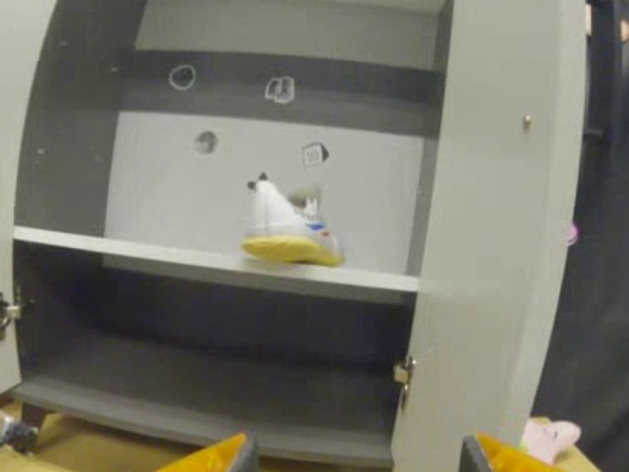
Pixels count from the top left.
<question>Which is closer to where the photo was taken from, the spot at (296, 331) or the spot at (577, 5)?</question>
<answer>That's the spot at (577, 5).</answer>
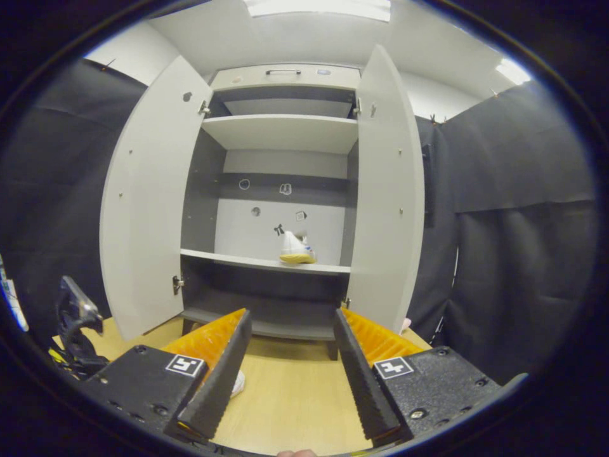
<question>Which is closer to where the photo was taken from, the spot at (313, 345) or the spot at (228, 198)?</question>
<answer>That's the spot at (313, 345).</answer>
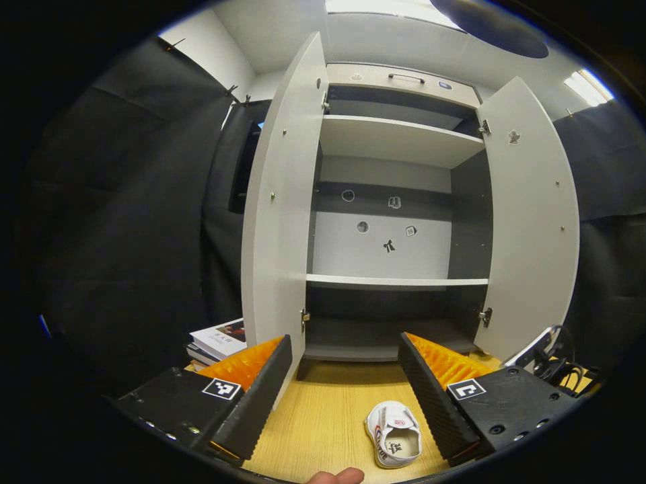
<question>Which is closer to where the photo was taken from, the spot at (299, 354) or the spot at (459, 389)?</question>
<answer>That's the spot at (459, 389).</answer>
